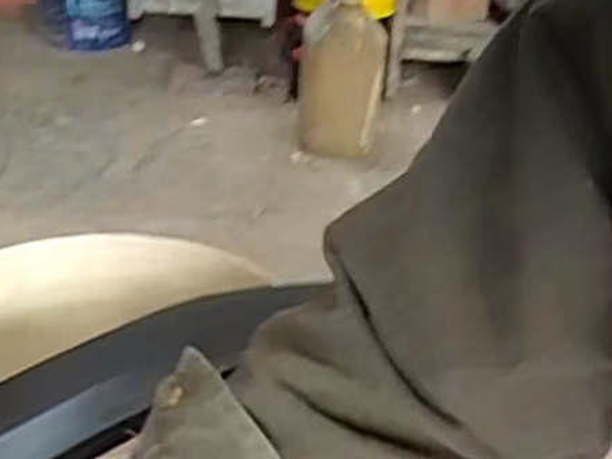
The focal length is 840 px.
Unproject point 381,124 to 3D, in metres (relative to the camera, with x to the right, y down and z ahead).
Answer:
(0.168, -0.233, 1.859)

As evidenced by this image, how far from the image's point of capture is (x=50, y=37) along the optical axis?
216.1 centimetres

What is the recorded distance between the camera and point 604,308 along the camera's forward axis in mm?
302

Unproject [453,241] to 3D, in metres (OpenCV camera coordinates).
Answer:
(0.056, 0.004, 0.320)

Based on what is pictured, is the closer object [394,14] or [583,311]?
[583,311]

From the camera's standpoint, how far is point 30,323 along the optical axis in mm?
713

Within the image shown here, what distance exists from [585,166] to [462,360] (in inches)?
3.18

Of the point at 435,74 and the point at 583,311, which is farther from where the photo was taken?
the point at 435,74

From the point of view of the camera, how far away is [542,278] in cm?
28.9

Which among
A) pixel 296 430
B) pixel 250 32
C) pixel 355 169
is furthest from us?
pixel 250 32

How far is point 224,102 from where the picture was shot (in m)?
2.001

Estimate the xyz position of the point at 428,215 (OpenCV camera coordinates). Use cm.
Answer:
(4.9, -0.6, 33.4)

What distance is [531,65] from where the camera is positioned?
0.278m

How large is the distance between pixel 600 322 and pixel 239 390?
0.150 metres

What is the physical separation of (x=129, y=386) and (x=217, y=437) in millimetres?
171

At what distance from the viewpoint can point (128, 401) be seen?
502 millimetres

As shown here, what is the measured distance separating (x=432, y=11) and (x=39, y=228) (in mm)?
1117

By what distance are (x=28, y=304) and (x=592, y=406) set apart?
1.681ft

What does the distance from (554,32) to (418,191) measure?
10.3 cm

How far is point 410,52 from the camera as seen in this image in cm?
200.7

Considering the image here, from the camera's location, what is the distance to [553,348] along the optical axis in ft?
0.980

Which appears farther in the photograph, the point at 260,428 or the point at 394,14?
the point at 394,14

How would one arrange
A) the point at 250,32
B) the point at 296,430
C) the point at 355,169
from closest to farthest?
the point at 296,430 → the point at 355,169 → the point at 250,32
